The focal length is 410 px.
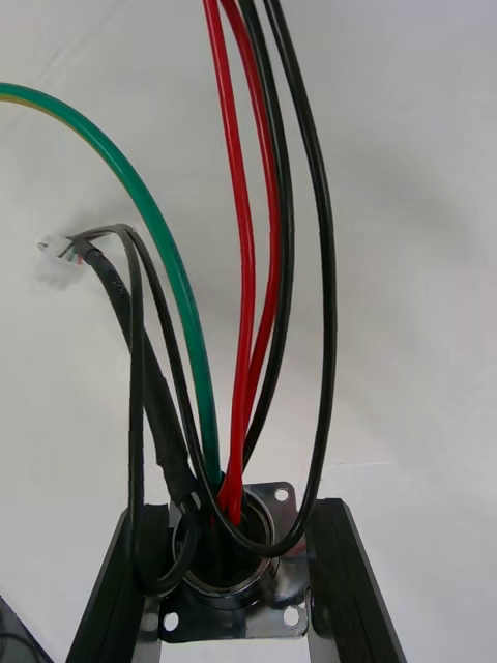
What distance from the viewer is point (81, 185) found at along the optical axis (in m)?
0.16

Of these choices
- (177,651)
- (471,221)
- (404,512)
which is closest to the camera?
(471,221)

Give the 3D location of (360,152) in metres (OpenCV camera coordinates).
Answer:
(0.040, -0.061, 0.140)

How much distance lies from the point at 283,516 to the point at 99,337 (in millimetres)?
109

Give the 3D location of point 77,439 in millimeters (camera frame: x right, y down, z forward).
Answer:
(-74, 48, 178)

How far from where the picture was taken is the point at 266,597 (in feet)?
0.28

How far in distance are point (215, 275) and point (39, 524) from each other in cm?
14.5

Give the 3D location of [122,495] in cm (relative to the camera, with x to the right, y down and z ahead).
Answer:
(-5.4, 7.4, 17.9)

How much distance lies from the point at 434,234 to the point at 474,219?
0.045 ft

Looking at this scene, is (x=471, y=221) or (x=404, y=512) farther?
(x=404, y=512)

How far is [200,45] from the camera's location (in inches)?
5.64

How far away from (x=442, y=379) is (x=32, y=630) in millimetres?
228

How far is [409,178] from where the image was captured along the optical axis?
0.455 feet

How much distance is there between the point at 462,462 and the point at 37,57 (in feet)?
0.73

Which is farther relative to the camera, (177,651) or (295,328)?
(177,651)

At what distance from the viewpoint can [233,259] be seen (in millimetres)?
154

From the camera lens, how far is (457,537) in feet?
0.51

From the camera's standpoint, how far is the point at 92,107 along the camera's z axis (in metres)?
0.15

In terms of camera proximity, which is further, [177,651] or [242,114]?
[177,651]

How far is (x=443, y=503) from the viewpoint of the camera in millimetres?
155

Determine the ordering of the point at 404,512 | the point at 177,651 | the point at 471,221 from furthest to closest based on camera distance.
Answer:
the point at 177,651, the point at 404,512, the point at 471,221

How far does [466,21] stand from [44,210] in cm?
16.5

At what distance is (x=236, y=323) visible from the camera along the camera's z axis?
0.16 m
